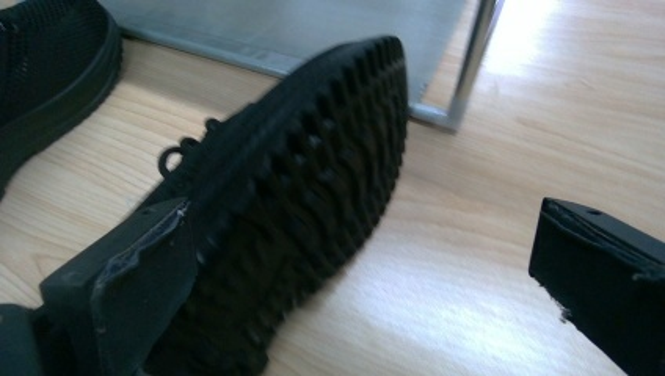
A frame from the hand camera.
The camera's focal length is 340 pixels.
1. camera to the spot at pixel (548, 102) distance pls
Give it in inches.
around 10.3 inches
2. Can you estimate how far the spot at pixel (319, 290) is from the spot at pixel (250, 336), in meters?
around 0.054 meters
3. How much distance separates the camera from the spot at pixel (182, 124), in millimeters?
around 268 millimeters
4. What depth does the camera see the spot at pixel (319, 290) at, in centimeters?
around 19.0 centimeters
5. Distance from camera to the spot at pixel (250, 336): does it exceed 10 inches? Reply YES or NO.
NO
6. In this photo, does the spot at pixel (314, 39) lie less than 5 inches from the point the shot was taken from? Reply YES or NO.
NO
